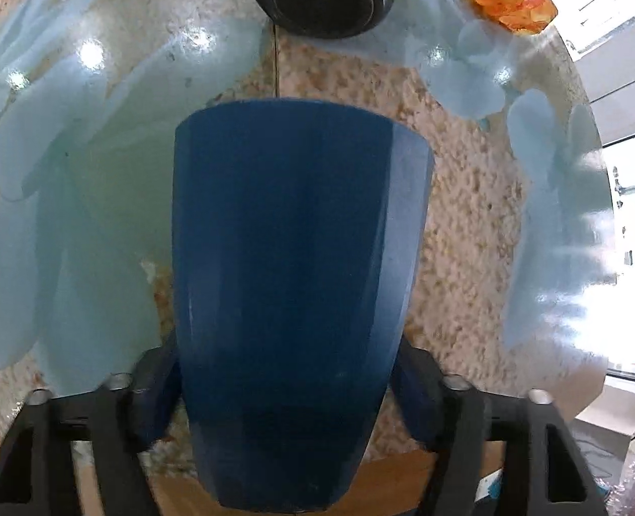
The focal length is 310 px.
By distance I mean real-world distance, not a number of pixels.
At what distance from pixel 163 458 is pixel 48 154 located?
0.161m

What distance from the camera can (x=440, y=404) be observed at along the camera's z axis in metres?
0.071

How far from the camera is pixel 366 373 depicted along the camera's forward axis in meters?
0.073

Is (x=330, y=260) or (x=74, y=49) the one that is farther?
(x=74, y=49)

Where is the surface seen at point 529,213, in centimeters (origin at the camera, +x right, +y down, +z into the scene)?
(13.6, -2.6, 16.1)

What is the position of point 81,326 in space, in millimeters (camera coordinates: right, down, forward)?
(-105, 33, 107)

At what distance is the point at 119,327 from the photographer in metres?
0.111

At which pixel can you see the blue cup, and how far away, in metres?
[298, 288], 0.061 metres

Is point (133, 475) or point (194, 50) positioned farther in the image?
point (194, 50)

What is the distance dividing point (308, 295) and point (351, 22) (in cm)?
12.2

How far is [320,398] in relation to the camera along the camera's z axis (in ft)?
0.226

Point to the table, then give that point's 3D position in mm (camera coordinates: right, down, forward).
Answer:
(464, 218), at (78, -20, 148)

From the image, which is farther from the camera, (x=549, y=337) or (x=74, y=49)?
(x=549, y=337)

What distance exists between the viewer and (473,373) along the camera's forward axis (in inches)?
5.88

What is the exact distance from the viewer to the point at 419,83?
145 mm

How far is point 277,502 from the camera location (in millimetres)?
73

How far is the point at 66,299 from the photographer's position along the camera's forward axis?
0.345ft

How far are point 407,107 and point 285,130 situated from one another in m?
0.116

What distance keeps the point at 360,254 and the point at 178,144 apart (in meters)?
0.049
